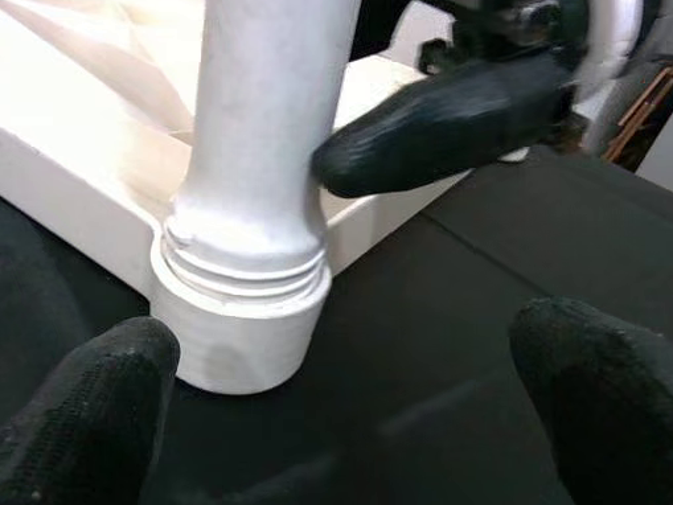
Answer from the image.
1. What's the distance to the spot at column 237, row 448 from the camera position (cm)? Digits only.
16.6
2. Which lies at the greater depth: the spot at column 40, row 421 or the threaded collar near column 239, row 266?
threaded collar near column 239, row 266
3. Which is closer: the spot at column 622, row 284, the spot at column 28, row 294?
spot at column 28, row 294
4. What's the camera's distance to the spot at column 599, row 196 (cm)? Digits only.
45.8
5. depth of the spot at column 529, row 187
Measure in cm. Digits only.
43.6
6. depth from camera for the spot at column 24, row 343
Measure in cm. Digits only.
17.9
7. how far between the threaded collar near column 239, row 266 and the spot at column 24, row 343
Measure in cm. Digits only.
8.5
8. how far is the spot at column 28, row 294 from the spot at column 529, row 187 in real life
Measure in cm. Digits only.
36.6
